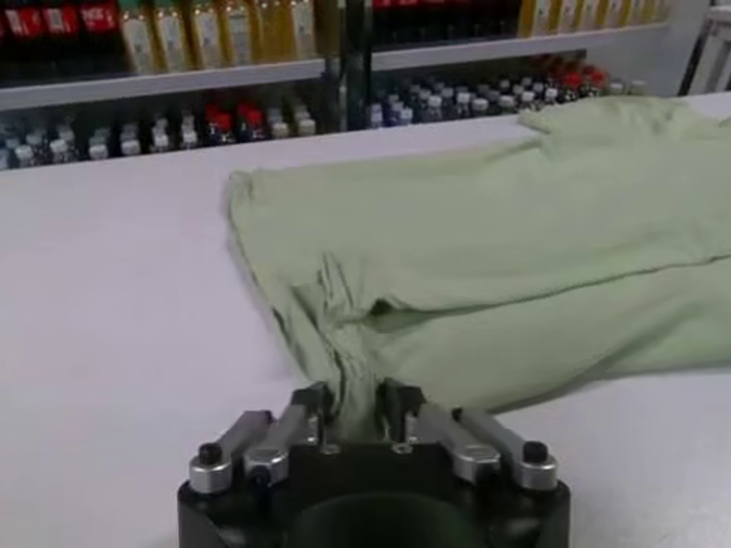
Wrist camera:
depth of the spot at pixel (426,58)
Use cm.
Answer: 123.4 cm
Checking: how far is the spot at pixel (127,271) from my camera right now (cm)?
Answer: 32.4 cm
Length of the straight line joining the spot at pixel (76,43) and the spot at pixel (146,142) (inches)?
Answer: 10.7 in
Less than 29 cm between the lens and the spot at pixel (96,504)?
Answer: Yes
